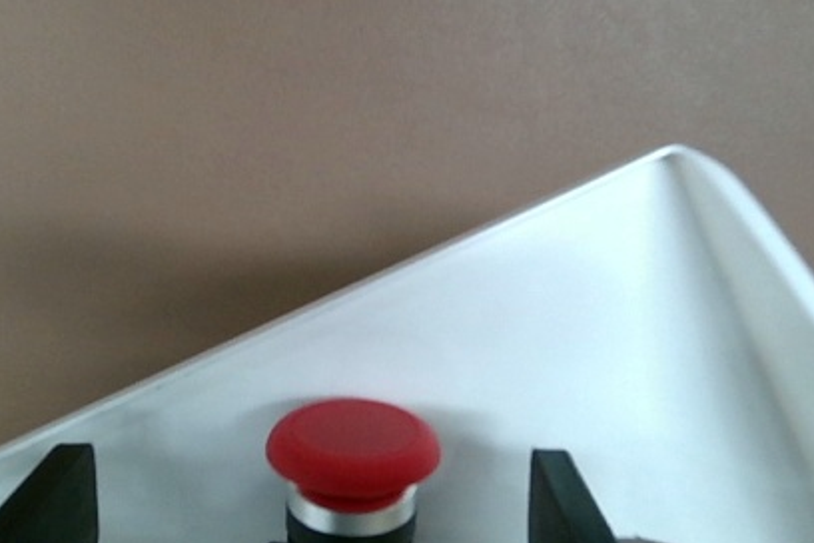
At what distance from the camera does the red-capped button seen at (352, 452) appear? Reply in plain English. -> Maybe 17.0 cm.
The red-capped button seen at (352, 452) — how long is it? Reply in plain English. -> It's 3.8 cm long.
